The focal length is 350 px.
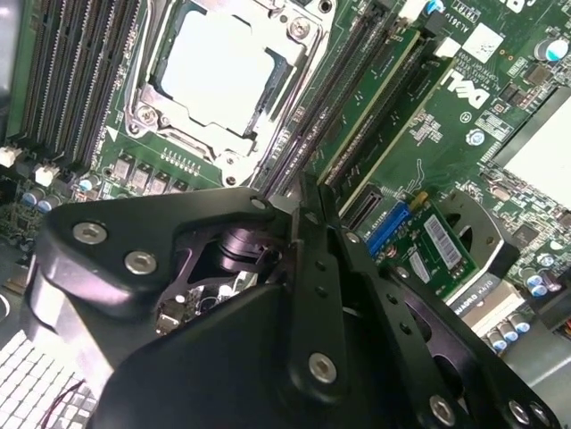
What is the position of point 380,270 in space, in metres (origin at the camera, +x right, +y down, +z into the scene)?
(0.034, 0.020, 0.123)

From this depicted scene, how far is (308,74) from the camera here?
0.524 feet

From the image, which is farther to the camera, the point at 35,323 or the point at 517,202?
the point at 517,202

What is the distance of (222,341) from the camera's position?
0.225 feet

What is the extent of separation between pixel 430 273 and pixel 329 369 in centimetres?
9.3

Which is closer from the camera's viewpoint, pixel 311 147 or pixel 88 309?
pixel 88 309

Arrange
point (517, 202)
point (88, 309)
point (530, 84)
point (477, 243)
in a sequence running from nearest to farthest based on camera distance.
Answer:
point (88, 309)
point (477, 243)
point (530, 84)
point (517, 202)

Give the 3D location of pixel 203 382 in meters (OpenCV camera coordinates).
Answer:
(-0.014, 0.029, 0.059)

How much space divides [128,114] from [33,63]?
0.049m

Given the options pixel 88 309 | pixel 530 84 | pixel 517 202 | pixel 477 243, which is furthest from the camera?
pixel 517 202

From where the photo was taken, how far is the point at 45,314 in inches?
2.88

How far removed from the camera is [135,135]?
182 mm

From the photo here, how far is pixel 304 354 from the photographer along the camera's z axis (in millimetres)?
66

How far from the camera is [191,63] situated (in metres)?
0.157

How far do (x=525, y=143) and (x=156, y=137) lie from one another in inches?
7.01

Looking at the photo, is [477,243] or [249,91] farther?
[249,91]

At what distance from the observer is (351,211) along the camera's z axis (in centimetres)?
19.0

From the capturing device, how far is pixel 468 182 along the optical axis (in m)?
0.181

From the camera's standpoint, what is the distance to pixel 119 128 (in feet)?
0.596

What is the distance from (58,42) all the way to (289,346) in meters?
0.177

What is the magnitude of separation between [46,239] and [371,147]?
5.33 inches

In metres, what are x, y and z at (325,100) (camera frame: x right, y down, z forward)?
(0.019, -0.052, 0.165)
